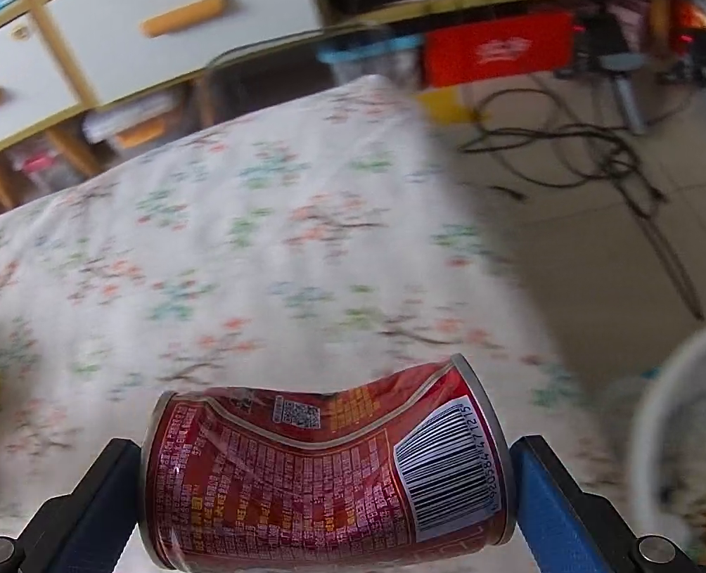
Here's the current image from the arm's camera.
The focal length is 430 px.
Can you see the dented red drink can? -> Yes.
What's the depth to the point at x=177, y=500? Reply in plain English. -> In this image, the depth of the point at x=177, y=500 is roughly 3.6 inches.
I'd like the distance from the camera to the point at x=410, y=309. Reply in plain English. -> In this image, the depth of the point at x=410, y=309 is roughly 9.8 inches.
